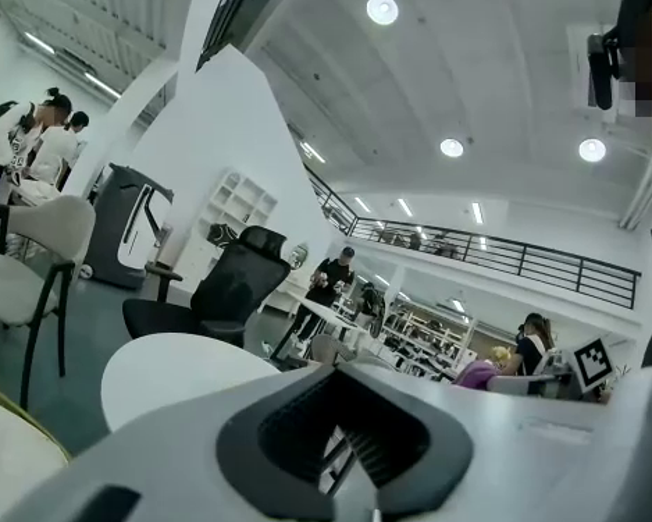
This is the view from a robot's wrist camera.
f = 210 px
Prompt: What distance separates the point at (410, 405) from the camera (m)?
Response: 0.063 m

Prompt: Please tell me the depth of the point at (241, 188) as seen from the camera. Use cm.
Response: 332.1 cm

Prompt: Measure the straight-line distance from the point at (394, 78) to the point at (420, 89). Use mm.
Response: 679 mm

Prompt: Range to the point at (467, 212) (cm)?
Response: 527.5 cm

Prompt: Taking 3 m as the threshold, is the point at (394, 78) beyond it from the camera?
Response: yes

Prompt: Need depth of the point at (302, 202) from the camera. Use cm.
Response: 422.5 cm

